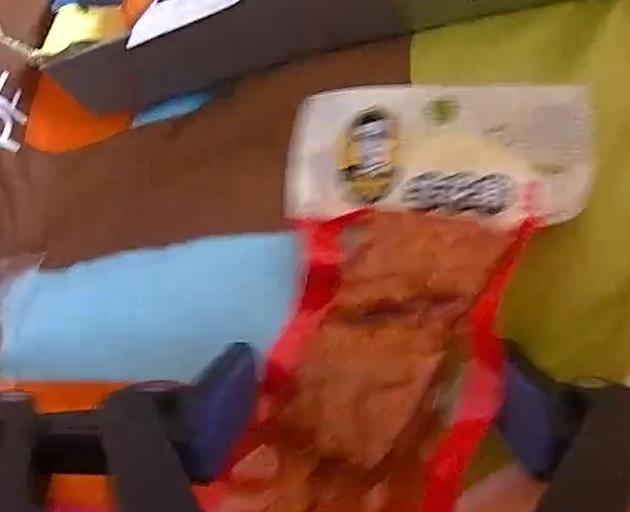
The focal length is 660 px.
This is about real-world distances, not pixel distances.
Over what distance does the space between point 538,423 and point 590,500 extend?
3.2cm

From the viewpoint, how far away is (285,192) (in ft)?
0.614

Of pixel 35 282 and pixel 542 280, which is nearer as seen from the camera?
pixel 542 280

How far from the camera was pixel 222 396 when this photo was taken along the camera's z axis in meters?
0.109

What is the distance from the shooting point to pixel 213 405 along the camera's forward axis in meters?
0.105

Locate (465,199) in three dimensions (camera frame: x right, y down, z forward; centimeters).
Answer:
(3.6, -1.3, 15.5)

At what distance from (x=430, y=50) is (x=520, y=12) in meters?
0.029

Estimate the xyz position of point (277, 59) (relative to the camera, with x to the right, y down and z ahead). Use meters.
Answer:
(-0.013, -0.065, 0.211)

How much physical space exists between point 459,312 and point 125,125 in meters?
0.180

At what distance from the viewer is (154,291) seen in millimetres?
193

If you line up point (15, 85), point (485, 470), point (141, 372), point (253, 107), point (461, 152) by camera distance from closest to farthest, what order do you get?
point (485, 470) → point (461, 152) → point (141, 372) → point (253, 107) → point (15, 85)

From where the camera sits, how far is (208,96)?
0.239 meters

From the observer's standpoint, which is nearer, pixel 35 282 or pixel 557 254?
pixel 557 254

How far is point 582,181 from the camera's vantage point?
14.5cm

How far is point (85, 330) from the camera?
0.653ft

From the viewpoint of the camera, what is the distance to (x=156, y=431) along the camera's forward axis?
84 millimetres

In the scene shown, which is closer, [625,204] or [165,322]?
[625,204]

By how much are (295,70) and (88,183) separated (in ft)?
0.346

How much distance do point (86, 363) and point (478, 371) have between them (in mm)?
121

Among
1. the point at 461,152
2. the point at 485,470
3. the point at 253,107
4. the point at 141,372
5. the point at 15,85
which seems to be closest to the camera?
the point at 485,470

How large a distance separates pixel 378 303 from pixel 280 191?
0.058m

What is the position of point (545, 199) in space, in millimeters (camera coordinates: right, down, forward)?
(54, -13, 147)

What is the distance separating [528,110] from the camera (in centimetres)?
15.6
